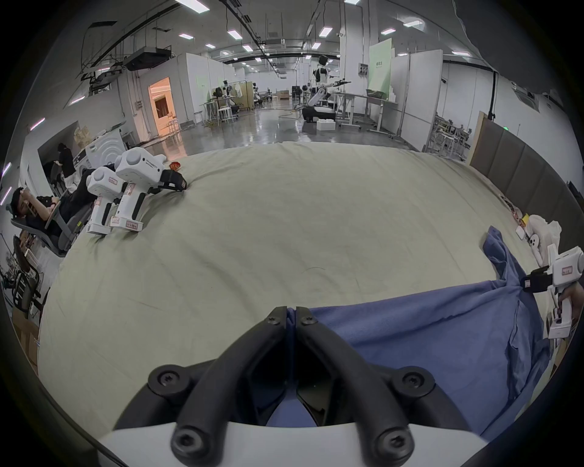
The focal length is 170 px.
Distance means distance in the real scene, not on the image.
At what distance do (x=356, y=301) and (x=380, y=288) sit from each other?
4.1cm

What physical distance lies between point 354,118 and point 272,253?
483.4cm

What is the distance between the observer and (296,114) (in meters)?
3.859

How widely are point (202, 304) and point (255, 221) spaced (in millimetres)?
168

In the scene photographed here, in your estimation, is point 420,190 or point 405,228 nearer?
point 405,228

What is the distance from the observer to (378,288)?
20.6 cm

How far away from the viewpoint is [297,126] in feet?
9.792

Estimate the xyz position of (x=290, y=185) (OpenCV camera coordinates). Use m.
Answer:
(-0.004, -0.112, 0.391)

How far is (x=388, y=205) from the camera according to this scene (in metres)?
0.334

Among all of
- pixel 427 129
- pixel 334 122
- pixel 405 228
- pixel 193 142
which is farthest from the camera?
pixel 193 142

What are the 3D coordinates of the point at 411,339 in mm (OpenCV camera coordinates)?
(132, 117, 138)

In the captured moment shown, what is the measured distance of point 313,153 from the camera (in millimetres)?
541

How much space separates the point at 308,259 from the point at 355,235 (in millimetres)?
95

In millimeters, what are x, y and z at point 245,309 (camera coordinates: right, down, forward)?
(-58, 93, 194)

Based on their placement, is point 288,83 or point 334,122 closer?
point 334,122

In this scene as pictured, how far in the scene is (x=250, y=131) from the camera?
2958mm

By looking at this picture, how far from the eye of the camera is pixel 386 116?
2.772 metres

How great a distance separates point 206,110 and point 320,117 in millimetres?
4352

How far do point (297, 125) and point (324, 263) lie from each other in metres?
3.632

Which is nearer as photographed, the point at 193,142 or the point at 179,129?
the point at 193,142

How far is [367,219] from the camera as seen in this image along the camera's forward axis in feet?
0.994

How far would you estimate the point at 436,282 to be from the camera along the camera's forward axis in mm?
201

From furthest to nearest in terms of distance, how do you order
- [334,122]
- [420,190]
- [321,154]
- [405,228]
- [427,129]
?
[334,122], [427,129], [321,154], [420,190], [405,228]
